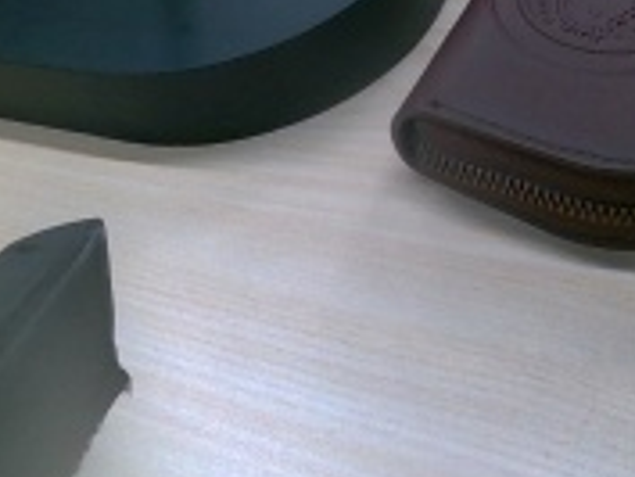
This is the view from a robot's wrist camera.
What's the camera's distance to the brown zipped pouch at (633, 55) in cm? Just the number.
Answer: 18
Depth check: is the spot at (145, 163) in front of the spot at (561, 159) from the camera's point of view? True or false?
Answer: False
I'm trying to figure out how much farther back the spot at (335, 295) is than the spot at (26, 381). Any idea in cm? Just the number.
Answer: 11
